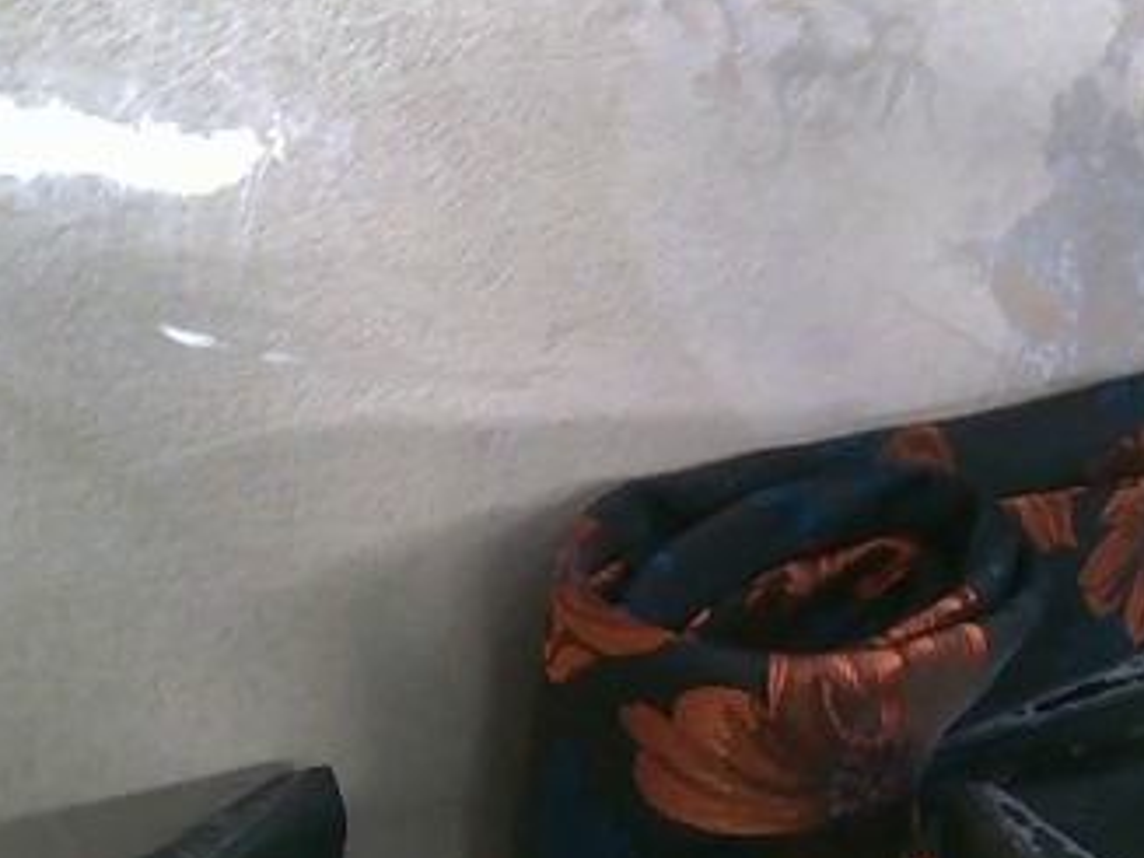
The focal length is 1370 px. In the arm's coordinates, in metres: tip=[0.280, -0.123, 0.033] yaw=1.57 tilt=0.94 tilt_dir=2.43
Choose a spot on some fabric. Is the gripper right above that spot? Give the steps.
Fabric: at (774, 625)
Going straight down, the gripper lands at: (633, 807)
Error right in the image ≈ 0.024 m
Error up in the image ≈ 0.017 m
Image right, in the arm's axes = (cos(yaw), sin(yaw)) = (cos(1.57), sin(1.57)) = (0.001, 1.000)
Image up, in the arm's axes = (-sin(yaw), cos(yaw)) = (-1.000, 0.001)
Move = error right * image right + error up * image up = 0.024 * (0.001, 1.000) + 0.017 * (-1.000, 0.001) = (-0.017, 0.024) m
Target = tip + move = (0.280, -0.123) + (-0.017, 0.024) = (0.263, -0.099) m
Length of the move = sqrt((-0.017)^2 + 0.024^2) = 0.029 m
Lined up (within 0.02 m)? 0.029 >= 0.02, so no
